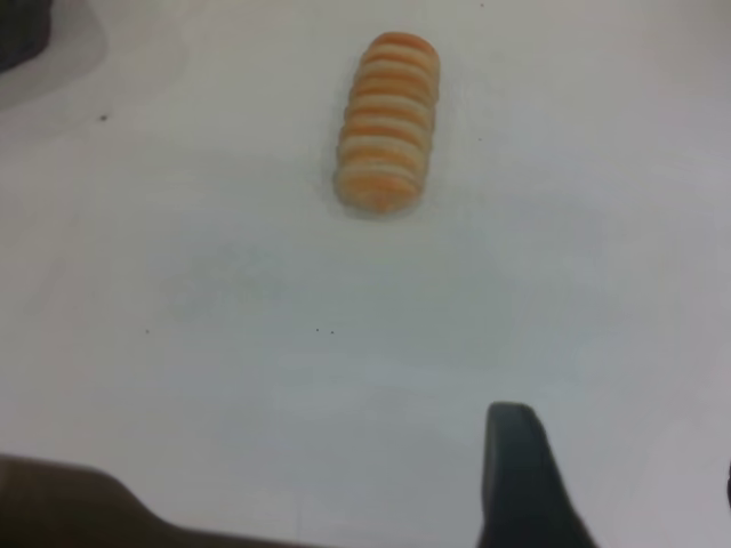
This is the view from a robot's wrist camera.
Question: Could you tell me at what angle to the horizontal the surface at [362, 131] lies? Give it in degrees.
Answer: 21

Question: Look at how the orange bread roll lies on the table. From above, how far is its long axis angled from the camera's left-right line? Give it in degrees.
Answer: 81

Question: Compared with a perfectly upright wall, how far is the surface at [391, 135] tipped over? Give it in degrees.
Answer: 86

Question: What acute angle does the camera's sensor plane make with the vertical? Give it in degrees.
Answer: 64

